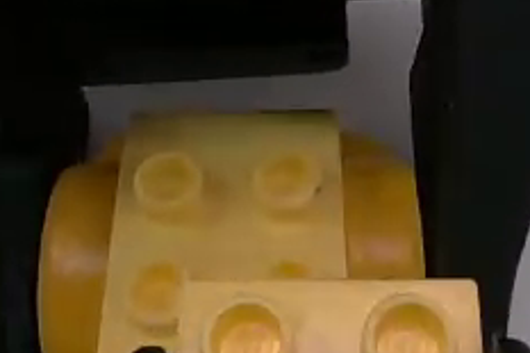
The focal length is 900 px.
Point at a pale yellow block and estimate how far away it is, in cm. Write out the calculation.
Position in the image: (226, 196)
Edge pixels: (113, 241), (343, 235)
Size in pixels = √((343 − 113)² + (241 − 235)²) = 230 px
Real size ≈ 3.1 cm
Depth = focal length × real size / size in pixels = 900 × 3.1 / 230 = 12.1 cm
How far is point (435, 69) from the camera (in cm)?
11.6
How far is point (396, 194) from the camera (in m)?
0.130
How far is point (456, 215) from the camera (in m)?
0.114
